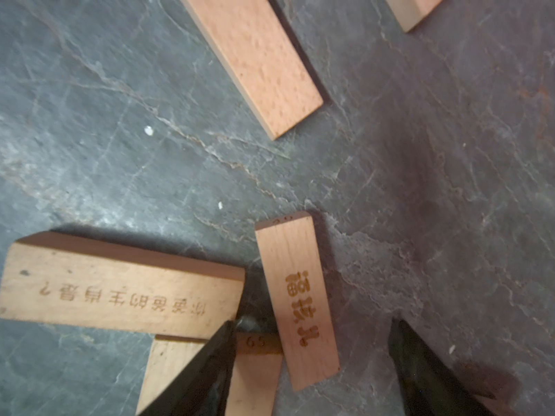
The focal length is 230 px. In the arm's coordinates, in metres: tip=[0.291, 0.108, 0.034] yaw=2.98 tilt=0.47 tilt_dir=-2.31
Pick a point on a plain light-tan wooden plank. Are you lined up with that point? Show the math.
Plain light-tan wooden plank: at (73, 280)
Spot straight below the gripper: (305, 319)
Error right in the image ≈ -0.085 m
Error up in the image ≈ 0.026 m
Image right, in the arm's axes = (cos(yaw), sin(yaw)) = (cos(2.98), sin(2.98)) = (-0.987, 0.161)
Image up, in the arm's axes = (-sin(yaw), cos(yaw)) = (-0.161, -0.987)
Move = error right × image right + error up × image up = -0.085 × (-0.987, 0.161) + 0.026 × (-0.161, -0.987) = (0.080, -0.039) m
Target = tip + move = (0.291, 0.108) + (0.080, -0.039) = (0.371, 0.069) m
Distance to move = √(0.080² + (-0.039)²) = 0.089 m
Lined up (within 0.02 m)? 0.089 ≥ 0.02, so no
